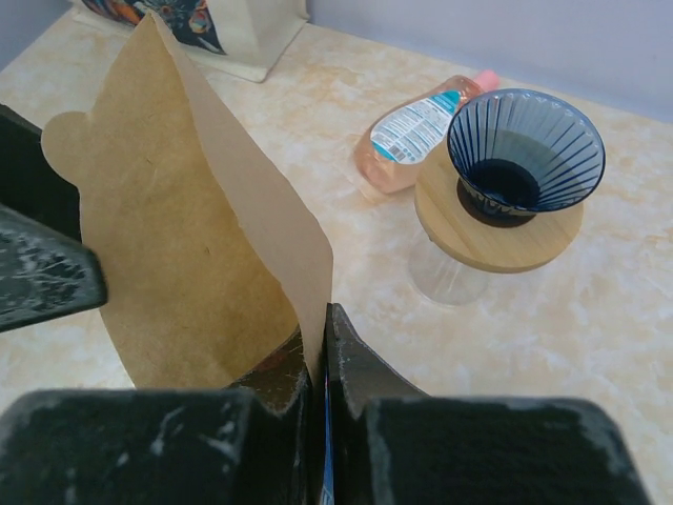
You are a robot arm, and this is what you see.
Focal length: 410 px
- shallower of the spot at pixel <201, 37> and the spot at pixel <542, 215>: the spot at pixel <542, 215>
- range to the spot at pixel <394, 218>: 18.0in
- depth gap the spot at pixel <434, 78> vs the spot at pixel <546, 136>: 10.5in
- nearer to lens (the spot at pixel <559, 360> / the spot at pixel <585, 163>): the spot at pixel <585, 163>
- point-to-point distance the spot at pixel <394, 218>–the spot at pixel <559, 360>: 8.5in
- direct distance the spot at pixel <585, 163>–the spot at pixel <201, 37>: 19.0in
